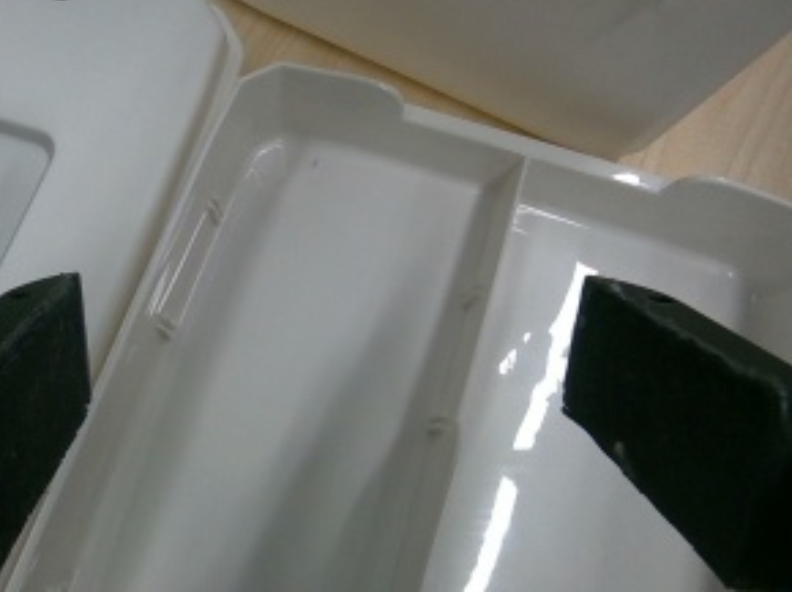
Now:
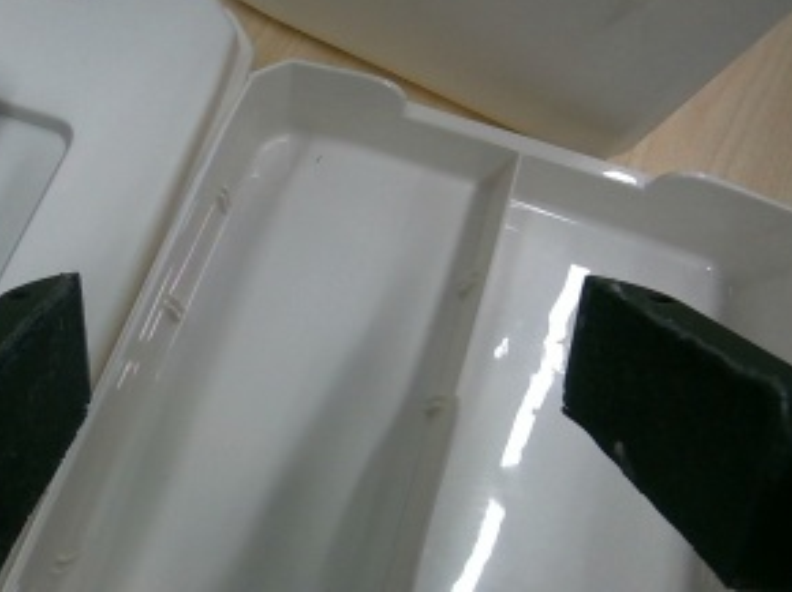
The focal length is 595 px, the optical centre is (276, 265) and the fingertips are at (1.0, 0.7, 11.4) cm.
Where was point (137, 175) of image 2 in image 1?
[123, 188]
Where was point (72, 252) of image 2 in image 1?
[58, 267]
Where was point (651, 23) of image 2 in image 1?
[666, 22]
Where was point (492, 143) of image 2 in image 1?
[497, 146]
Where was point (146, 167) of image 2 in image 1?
[131, 179]
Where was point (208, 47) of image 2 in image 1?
[195, 51]
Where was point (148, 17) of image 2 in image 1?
[132, 20]
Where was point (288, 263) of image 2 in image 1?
[284, 273]
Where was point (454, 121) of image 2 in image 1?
[456, 124]
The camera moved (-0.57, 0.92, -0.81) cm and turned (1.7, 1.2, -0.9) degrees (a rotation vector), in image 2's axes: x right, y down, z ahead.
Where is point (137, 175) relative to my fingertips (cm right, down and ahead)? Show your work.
In image 1: (123, 188)
Lens distortion: small
Without the rotation = (123, 188) rotated by (-1.7, -1.2, 0.9) degrees = (111, 203)
Shift in y = 203 - 175 = 28 px
Pixels from centre = 203 - 265 = -62 px
Depth = (focal length × move down - pixels from centre × move ahead) / shift = (595 × 0.92 - (-62) × (-0.81)) / 28 = (547.4 - 50.22) / 28 = 497.18 / 28 = 17.8 cm
Right of the camera = (x - centre x) × depth / focal length = (137 - 276) × 17.8 / 595 = -4.2 cm
Down from the camera = (y - centre y) × depth / focal length = (175 - 265) × 17.8 / 595 = -2.7 cm
Offset = (right, down, depth) - fingertips = (-4.2, -2.7, 17.8) - (1.0, 0.7, 11.4) = (-5.2, -3.4, 6.4) cm
Would the fingertips close on that exact spot? no
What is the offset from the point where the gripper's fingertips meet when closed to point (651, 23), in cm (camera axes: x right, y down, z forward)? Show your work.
In image 1: (666, 22)
Lens distortion: small
Without the rotation = (666, 22) rotated by (-1.7, -1.2, 0.9) degrees = (648, 51)
Shift in y = 51 - 23 = 28 px
Pixels from centre = 51 - 265 = -214 px
Depth = (focal length × move down - pixels from centre × move ahead) / shift = (595 × 0.92 - (-214) × (-0.81)) / 28 = (547.4 - 173.34) / 28 = 374.06 / 28 = 13.4 cm
Right of the camera = (x - centre x) × depth / focal length = (651 - 276) × 13.4 / 595 = 8.4 cm
Down from the camera = (y - centre y) × depth / focal length = (23 - 265) × 13.4 / 595 = -5.5 cm
Offset = (right, down, depth) - fingertips = (8.4, -5.5, 13.4) - (1.0, 0.7, 11.4) = (7.4, -6.2, 2.0) cm
Would the fingertips close on that exact spot? no
